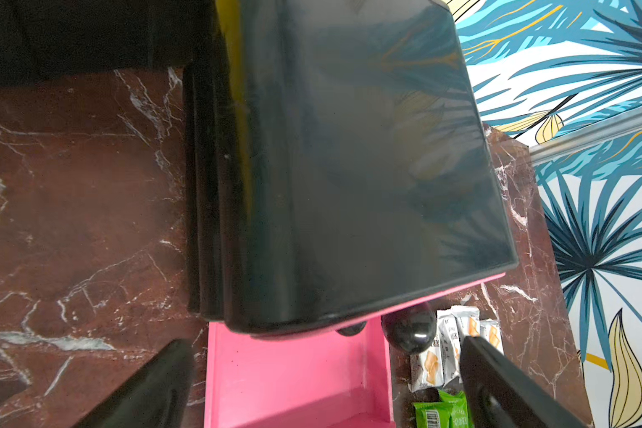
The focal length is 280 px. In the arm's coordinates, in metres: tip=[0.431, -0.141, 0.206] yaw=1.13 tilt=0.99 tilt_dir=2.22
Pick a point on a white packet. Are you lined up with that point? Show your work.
White packet: pixel (445, 319)
Going straight down, the gripper lands at: (304, 344)
Offset right in the picture ≈ 0.295 m
Offset up in the picture ≈ -0.005 m (measured parallel to the ground, though from here the point appears above the landing spot)
Picture right, in the arm's axes = (cos(yaw), sin(yaw)) = (cos(1.13), sin(1.13)) = (0.427, 0.904)
Picture up, in the arm's axes = (-sin(yaw), cos(yaw)) = (-0.904, 0.427)
Move = offset right · picture right + offset up · picture up = 0.295 · (0.427, 0.904) + (-0.005) · (-0.904, 0.427) = (0.130, 0.265) m
Target = tip + move = (0.431, -0.141) + (0.130, 0.265) = (0.561, 0.124) m
Distance to move = √(0.130² + 0.265²) = 0.295 m
Lined up (within 0.02 m)? 0.295 ≥ 0.02, so no
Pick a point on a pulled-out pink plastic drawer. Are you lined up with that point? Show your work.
Pulled-out pink plastic drawer: pixel (308, 389)
Going straight down, the gripper lands at: (304, 344)
Offset right in the picture ≈ 0.099 m
Offset up in the picture ≈ -0.055 m
Picture right, in the arm's axes = (cos(yaw), sin(yaw)) = (cos(1.13), sin(1.13)) = (0.427, 0.904)
Picture up, in the arm's axes = (-sin(yaw), cos(yaw)) = (-0.904, 0.427)
Move = offset right · picture right + offset up · picture up = 0.099 · (0.427, 0.904) + (-0.055) · (-0.904, 0.427) = (0.092, 0.066) m
Target = tip + move = (0.431, -0.141) + (0.092, 0.066) = (0.523, -0.075) m
Distance to move = √(0.092² + 0.066²) = 0.113 m
Lined up (within 0.02 m)? 0.113 ≥ 0.02, so no
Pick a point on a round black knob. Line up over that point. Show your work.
Round black knob: pixel (409, 326)
Going straight down, the gripper lands at: (304, 344)
Offset right in the picture ≈ 0.076 m
Offset up in the picture ≈ 0.003 m
Picture right, in the arm's axes = (cos(yaw), sin(yaw)) = (cos(1.13), sin(1.13)) = (0.427, 0.904)
Picture up, in the arm's axes = (-sin(yaw), cos(yaw)) = (-0.904, 0.427)
Move = offset right · picture right + offset up · picture up = 0.076 · (0.427, 0.904) + 0.003 · (-0.904, 0.427) = (0.030, 0.070) m
Target = tip + move = (0.431, -0.141) + (0.030, 0.070) = (0.461, -0.071) m
Distance to move = √(0.030² + 0.070²) = 0.076 m
Lined up before moving (within 0.02 m)? 0.076 ≥ 0.02, so no
